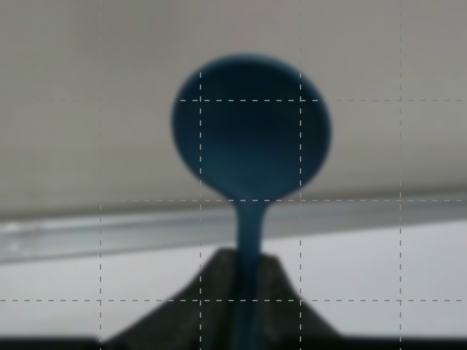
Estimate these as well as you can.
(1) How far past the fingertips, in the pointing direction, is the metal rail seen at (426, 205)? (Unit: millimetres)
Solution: 257 millimeters.
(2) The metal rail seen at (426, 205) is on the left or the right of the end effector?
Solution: Right.
